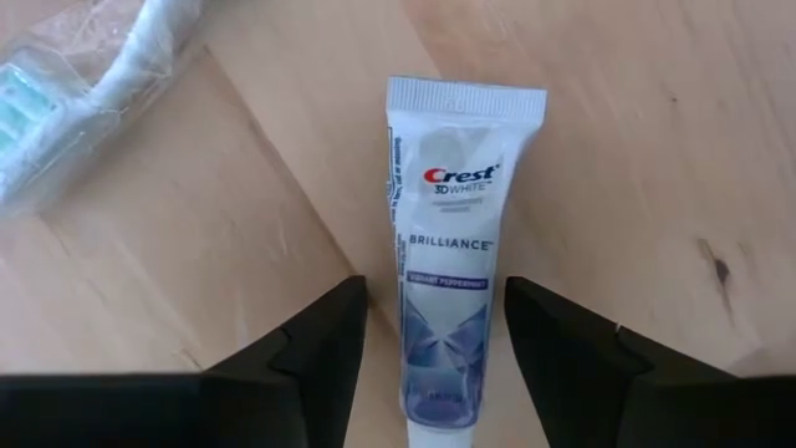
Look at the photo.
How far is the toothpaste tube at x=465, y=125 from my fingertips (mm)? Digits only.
46
